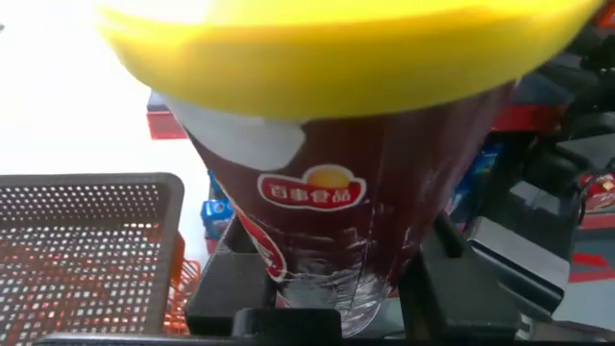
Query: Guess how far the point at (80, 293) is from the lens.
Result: 401 mm.
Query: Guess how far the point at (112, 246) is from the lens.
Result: 437 mm.
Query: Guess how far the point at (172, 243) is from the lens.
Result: 377 mm.
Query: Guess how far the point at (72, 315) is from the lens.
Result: 386 mm.
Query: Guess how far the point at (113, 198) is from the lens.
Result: 434 mm.
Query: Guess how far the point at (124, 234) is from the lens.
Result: 449 mm.
